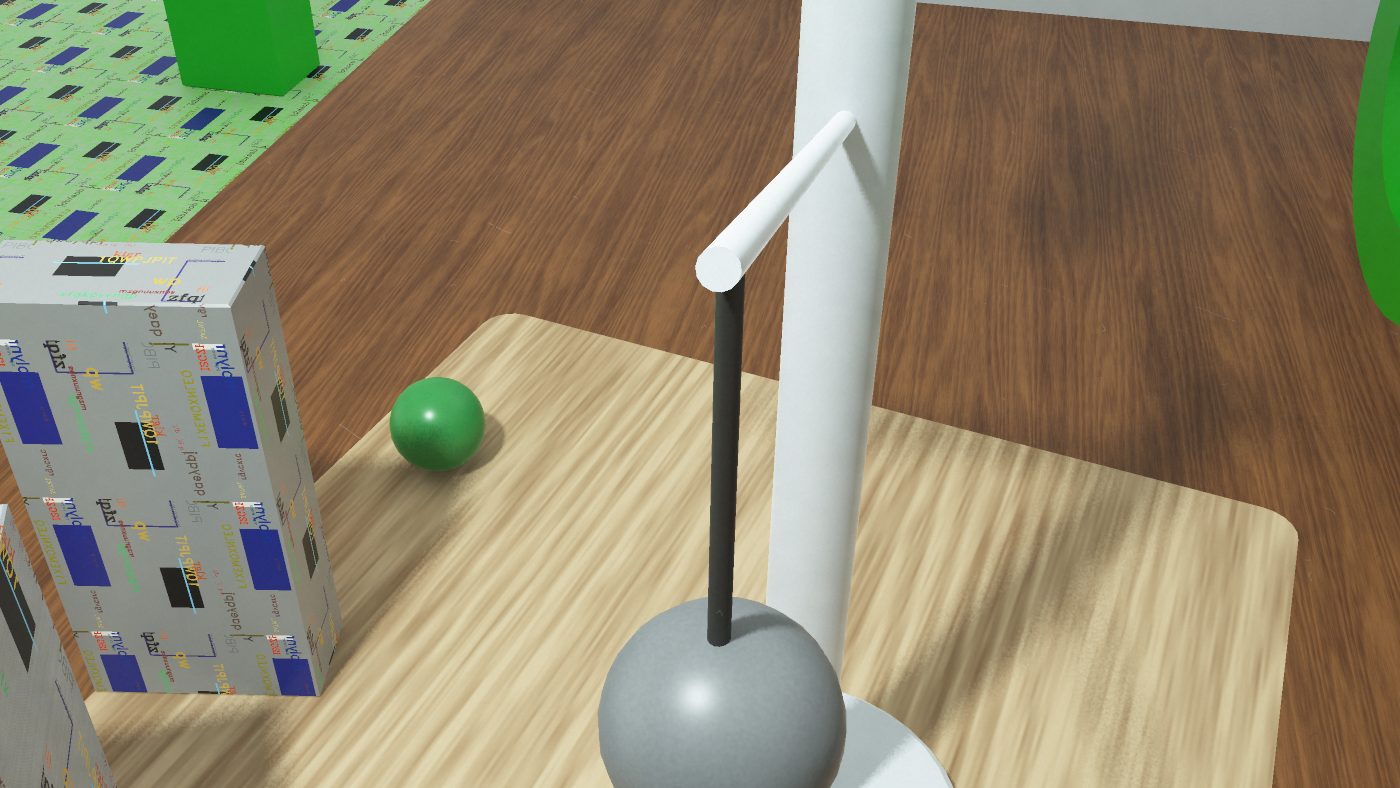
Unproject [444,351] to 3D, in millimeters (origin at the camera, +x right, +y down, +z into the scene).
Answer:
(-138, -23, 718)

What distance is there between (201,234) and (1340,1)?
0.906 m

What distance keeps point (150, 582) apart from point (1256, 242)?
2.185ft

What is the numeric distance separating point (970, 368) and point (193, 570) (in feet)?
1.341

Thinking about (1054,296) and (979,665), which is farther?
(1054,296)

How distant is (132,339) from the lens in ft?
1.386

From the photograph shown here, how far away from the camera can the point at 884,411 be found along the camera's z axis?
0.678 m

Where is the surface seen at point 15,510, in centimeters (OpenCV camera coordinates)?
(-31.4, 5.3, 60.9)

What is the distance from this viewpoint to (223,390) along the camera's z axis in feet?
1.423

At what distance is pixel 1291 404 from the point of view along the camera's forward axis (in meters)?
0.689

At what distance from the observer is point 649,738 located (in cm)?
18.1

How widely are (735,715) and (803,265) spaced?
16.6cm

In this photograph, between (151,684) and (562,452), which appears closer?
(151,684)

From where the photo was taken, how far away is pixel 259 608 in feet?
1.616

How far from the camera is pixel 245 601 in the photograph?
491 millimetres

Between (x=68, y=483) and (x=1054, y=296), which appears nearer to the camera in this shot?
(x=68, y=483)

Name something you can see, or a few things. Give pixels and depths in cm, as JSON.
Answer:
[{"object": "box", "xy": [166, 464], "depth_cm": 45.3}]

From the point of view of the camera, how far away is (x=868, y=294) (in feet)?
1.077
